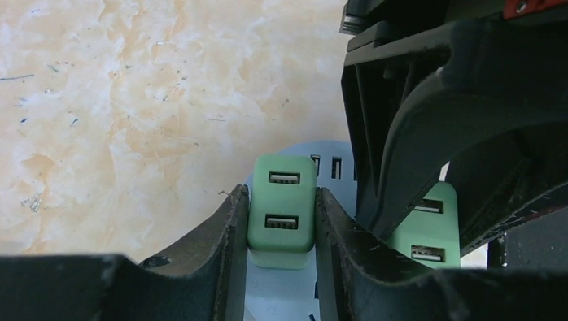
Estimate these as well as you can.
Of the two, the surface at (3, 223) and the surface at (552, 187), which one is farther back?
the surface at (3, 223)

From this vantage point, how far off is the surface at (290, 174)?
~141 millimetres

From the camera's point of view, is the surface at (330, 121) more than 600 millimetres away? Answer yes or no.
no

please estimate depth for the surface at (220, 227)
~99 millimetres

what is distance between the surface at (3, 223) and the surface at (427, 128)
~237 millimetres

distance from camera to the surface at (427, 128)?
~73 millimetres

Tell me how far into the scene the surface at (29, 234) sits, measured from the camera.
~201 millimetres

